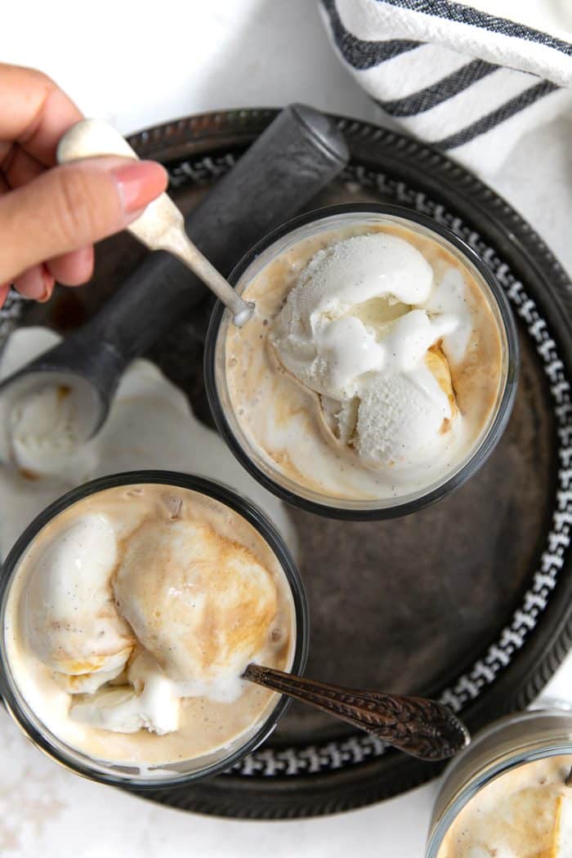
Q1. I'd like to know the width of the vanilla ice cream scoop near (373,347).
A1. 5 cm

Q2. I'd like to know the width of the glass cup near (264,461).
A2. 9 cm

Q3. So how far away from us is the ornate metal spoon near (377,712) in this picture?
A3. 36 cm

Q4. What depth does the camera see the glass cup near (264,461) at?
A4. 37 cm

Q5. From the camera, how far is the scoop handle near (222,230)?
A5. 39 cm

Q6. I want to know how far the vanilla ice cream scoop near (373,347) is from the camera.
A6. 35 cm

